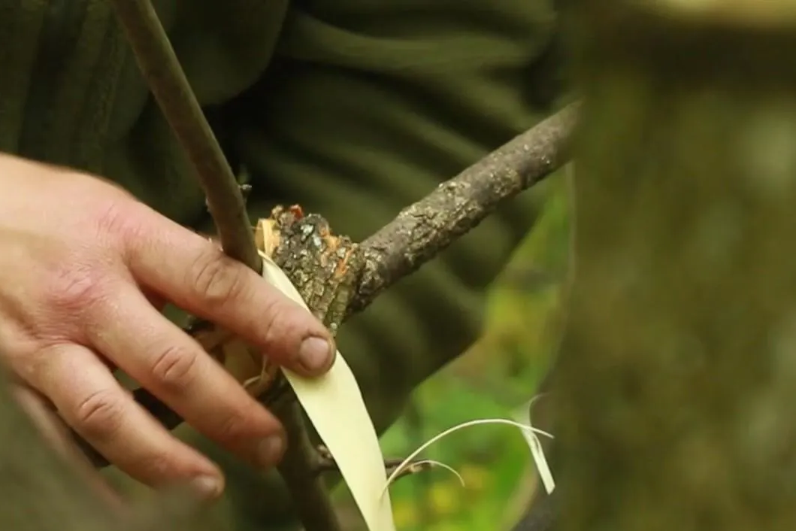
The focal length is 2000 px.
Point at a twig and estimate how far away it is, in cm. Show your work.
Position in the image: (429, 226)
Endpoints: (93, 458), (574, 121)
Apparent size = sqrt((574 - 93)^2 + (458 - 121)^2) = 587 px
Physical size: about 23.0 cm
Depth = focal length * physical size / apparent size = 2000 * 23.0 / 587 = 78.4 cm
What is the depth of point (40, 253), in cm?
84.2
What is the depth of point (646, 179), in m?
0.396
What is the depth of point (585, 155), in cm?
40.2
